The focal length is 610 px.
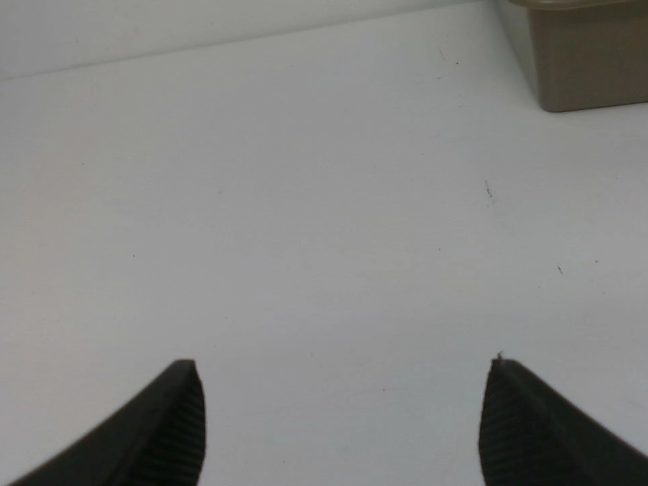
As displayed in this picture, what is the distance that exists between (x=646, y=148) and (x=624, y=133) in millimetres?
19

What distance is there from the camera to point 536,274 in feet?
1.039

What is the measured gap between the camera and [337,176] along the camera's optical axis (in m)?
0.402

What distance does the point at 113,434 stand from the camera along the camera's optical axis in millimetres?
86

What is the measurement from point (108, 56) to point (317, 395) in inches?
16.75

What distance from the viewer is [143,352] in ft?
1.058

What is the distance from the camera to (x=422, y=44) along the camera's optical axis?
1.675ft

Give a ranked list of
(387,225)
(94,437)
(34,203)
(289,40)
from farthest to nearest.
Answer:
(289,40) > (34,203) > (387,225) > (94,437)

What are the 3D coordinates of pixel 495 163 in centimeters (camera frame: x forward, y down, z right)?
(38.5, -5.1, 10.8)

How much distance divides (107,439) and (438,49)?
18.49 inches

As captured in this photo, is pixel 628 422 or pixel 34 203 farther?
pixel 34 203

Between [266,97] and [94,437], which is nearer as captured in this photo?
[94,437]

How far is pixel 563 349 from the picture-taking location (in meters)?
0.283

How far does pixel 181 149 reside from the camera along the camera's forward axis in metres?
0.454

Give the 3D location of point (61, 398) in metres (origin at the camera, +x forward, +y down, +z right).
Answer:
(0.309, 0.078, -0.132)

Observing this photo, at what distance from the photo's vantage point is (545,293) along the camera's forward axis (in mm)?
307

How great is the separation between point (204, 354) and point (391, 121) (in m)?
0.219

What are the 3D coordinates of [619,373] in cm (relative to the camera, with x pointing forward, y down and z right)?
(26.9, 5.8, 13.1)

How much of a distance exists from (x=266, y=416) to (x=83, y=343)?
12.0cm

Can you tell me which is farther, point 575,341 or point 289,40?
point 289,40

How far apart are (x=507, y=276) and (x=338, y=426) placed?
120 millimetres

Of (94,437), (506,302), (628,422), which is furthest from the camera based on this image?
(506,302)

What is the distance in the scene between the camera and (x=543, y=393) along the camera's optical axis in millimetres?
100
